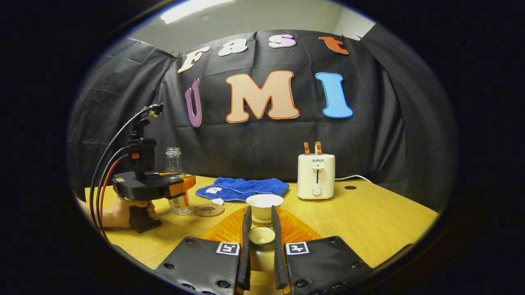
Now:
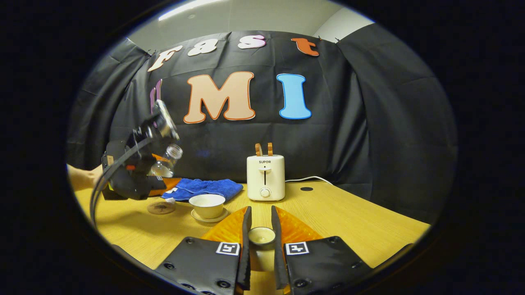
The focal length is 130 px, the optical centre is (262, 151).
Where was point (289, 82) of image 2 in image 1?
[328, 81]
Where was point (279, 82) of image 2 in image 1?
[318, 81]
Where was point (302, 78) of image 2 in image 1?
[340, 77]
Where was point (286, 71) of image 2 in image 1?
[323, 69]
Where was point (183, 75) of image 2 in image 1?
[219, 75]
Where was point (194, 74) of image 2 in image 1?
[231, 74]
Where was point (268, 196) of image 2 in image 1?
[319, 195]
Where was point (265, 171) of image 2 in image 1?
[318, 170]
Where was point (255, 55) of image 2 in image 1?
[289, 54]
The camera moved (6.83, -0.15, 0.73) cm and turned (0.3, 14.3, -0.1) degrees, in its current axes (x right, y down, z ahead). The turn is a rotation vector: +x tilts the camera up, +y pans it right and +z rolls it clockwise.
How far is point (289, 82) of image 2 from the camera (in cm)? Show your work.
Match in image 1: (328, 81)
Lens distortion: too large to triangulate
Depth ~ 62.1 cm
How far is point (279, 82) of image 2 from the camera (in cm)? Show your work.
Match in image 1: (318, 81)
Lens distortion: too large to triangulate
Depth ~ 62.4 cm
